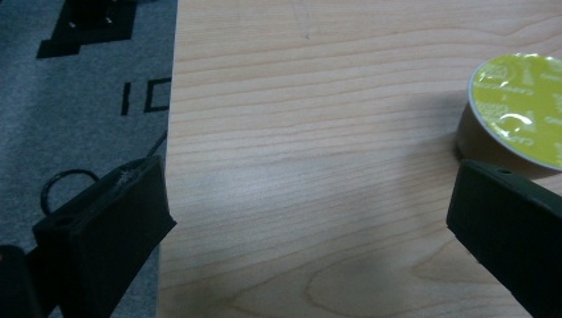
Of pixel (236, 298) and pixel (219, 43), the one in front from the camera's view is pixel (236, 298).
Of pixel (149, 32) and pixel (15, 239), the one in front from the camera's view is pixel (15, 239).
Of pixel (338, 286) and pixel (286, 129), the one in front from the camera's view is pixel (338, 286).
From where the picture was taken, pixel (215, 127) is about 146 millimeters away.
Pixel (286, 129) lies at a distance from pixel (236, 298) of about 79 millimeters.
